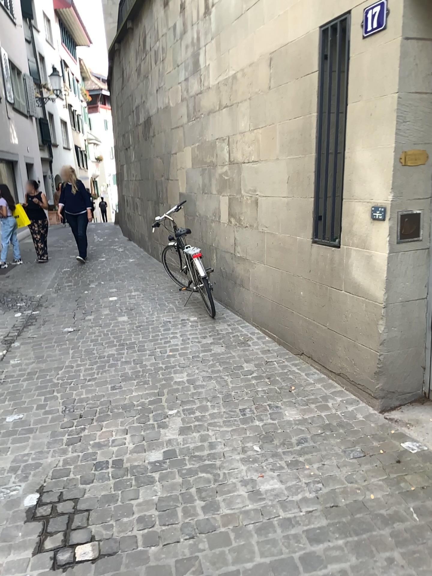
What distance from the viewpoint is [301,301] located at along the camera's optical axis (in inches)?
145

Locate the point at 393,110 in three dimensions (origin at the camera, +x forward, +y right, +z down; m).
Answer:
(2.62, 0.98, -0.94)

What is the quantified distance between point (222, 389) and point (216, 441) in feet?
2.10

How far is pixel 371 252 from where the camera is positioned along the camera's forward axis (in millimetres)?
2881

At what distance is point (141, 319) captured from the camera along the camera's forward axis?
4.95 metres

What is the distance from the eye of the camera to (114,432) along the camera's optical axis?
114 inches

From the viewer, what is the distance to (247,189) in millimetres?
4398

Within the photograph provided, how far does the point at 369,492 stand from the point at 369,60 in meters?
2.27

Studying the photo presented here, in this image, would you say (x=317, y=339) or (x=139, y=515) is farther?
(x=317, y=339)

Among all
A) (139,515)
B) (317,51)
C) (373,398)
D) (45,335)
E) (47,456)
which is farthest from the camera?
(45,335)

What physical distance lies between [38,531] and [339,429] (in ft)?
5.35

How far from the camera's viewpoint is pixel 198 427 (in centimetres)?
286

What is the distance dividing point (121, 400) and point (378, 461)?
1703 mm

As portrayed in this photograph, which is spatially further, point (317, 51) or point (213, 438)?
point (317, 51)

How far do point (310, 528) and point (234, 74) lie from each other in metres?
3.91

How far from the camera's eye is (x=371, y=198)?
2.81 m

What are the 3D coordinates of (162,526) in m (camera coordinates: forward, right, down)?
(2.09, -0.23, 1.07)

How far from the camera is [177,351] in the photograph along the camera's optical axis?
13.3 feet

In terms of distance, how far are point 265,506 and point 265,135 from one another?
2.85 metres

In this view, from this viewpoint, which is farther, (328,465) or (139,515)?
(328,465)

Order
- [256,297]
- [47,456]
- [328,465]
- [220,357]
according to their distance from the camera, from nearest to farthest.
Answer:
[328,465] < [47,456] < [220,357] < [256,297]

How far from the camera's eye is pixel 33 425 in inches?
120

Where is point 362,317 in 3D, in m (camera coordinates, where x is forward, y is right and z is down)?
(3.01, 0.93, 0.22)
